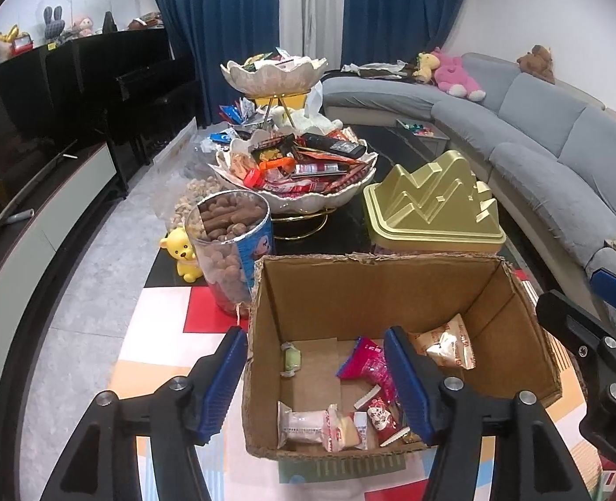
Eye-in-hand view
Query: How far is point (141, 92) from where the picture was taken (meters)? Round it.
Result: 1.20 meters.
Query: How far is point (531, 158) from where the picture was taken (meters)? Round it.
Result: 0.81 meters.
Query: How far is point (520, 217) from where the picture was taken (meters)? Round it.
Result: 0.90 meters.
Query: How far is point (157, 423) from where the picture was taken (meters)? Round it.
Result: 0.06 meters.
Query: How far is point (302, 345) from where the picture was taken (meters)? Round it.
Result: 0.31 meters.
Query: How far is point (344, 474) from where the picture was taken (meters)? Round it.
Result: 0.20 meters.
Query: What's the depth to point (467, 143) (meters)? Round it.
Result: 1.21 meters.
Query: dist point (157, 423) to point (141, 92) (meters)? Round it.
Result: 1.81 meters.
